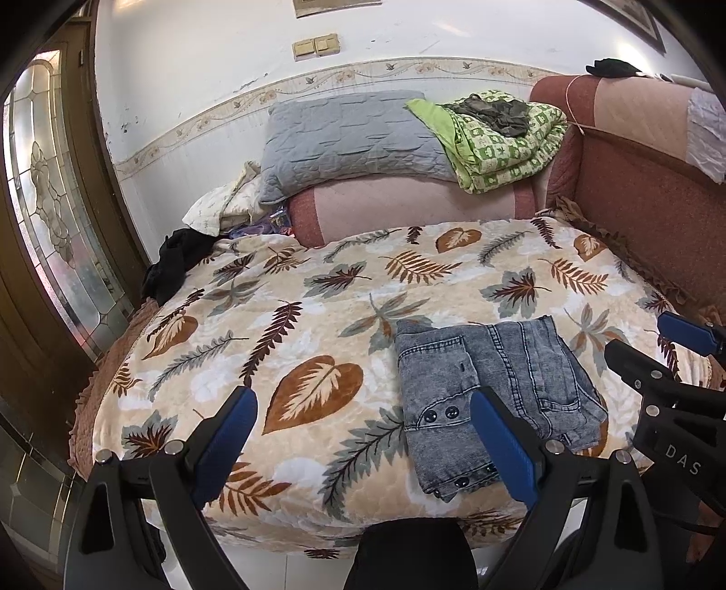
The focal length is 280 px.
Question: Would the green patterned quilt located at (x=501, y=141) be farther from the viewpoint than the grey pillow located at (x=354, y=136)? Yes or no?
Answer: No.

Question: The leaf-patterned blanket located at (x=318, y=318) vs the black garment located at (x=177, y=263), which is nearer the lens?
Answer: Looks like the leaf-patterned blanket.

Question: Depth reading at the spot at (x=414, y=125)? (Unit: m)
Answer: Estimated at 0.673 m.

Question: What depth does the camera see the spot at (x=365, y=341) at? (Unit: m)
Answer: I'd estimate 0.444 m.

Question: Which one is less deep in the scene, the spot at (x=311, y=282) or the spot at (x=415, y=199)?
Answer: The spot at (x=311, y=282) is closer.

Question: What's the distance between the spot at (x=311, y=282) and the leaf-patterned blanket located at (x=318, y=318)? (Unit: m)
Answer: Roughly 0.140 m.

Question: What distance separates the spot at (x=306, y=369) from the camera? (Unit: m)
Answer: About 0.413 m.

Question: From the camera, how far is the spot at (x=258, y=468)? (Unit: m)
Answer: I'd say 0.292 m.

